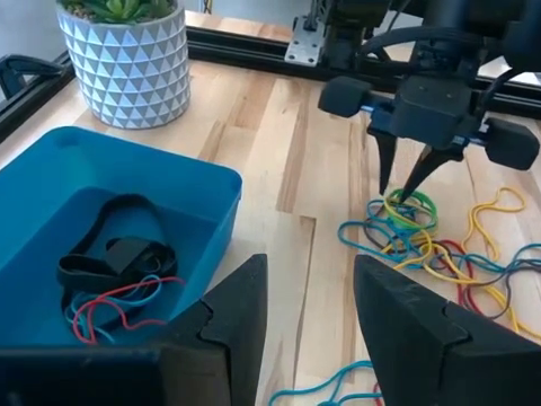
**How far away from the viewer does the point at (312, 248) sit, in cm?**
The camera sees the point at (312, 248) at a depth of 34.7 cm.

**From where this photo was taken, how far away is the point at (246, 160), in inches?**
Relative to the camera, the point at (246, 160) sits at a depth of 16.7 in.

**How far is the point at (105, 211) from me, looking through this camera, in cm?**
The camera is separated from the point at (105, 211) by 34.6 cm.

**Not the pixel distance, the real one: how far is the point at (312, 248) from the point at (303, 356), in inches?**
Measured in 3D, the distance from the point at (312, 248) to the point at (303, 356) is 4.1 in.

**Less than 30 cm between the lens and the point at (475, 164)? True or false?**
False.

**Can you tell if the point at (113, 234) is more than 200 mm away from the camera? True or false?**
True.

